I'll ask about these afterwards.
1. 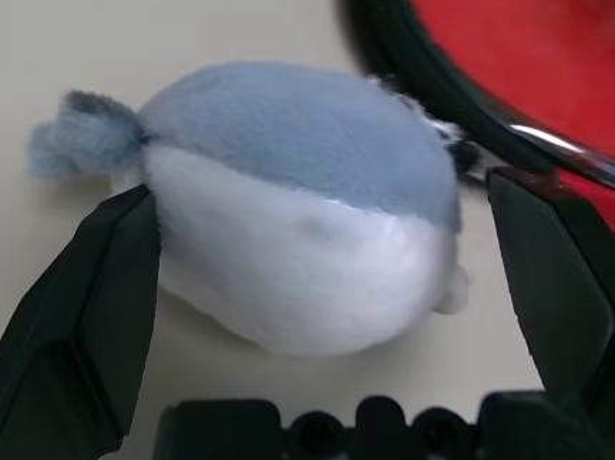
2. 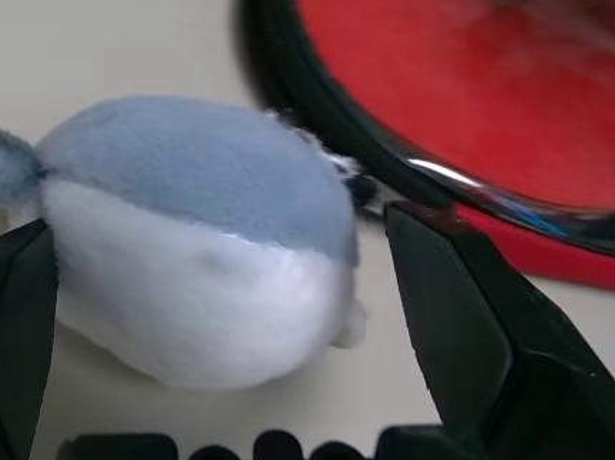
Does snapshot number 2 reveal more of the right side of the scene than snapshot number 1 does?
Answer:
yes
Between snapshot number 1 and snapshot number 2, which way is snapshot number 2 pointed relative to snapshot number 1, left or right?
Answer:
right
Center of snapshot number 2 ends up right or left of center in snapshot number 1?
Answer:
right
